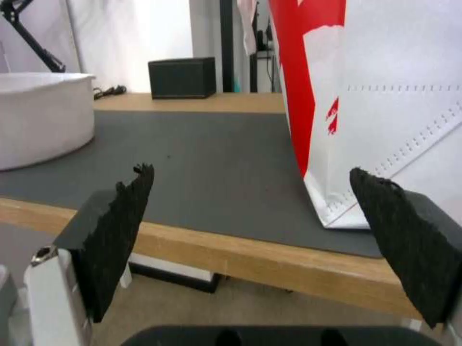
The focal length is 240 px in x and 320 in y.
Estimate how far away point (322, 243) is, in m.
0.23
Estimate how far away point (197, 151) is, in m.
0.43
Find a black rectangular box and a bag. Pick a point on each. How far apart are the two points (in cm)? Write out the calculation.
Black rectangular box: pixel (177, 78), depth ~ 78.5 cm
Bag: pixel (371, 67), depth ~ 19.1 cm
Offset in the image plane ~ 34.1 cm
Depth offset = 78.5 - 19.1 = 59.4 cm
Distance = sqrt(offset in the image plane**2 + depth offset**2) = sqrt(34.1**2 + 59.4**2) = 68.5 cm
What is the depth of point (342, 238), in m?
0.23
